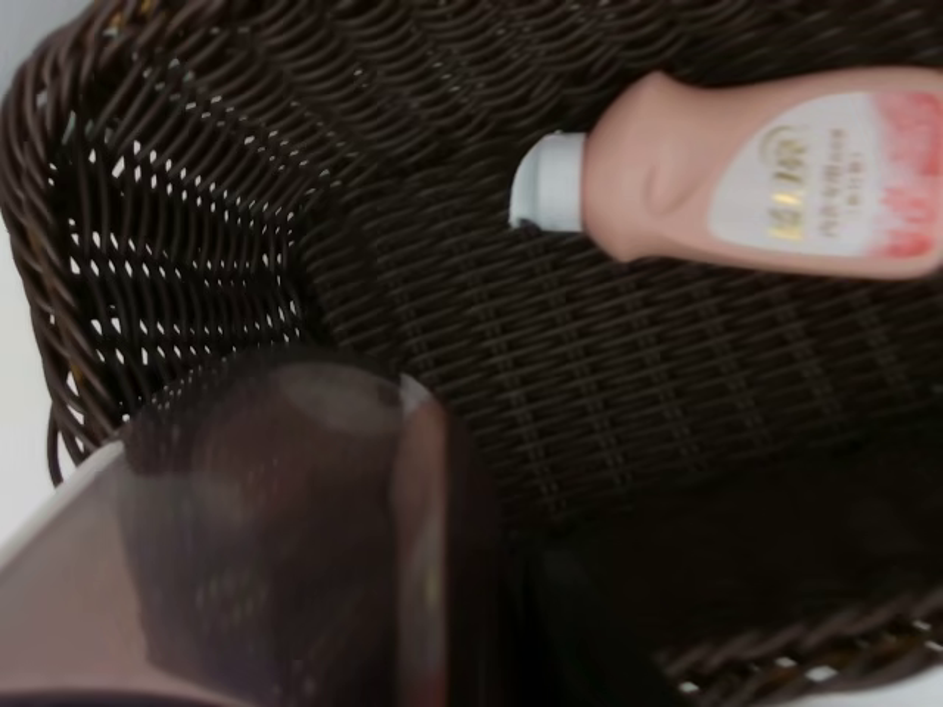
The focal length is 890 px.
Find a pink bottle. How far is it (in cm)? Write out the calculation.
Location: (811, 173)
Endpoints: (726, 89), (726, 264)
Apparent size = 264 - 89 = 175 px
Real size ~ 5.0 cm
Distance from the camera = focal length * real size / apparent size = 890 * 5.0 / 175 = 25.4 cm
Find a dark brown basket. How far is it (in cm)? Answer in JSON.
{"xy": [233, 173], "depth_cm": 31.0}
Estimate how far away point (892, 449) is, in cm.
27.5
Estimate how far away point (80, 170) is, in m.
0.26
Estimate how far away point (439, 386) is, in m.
0.33
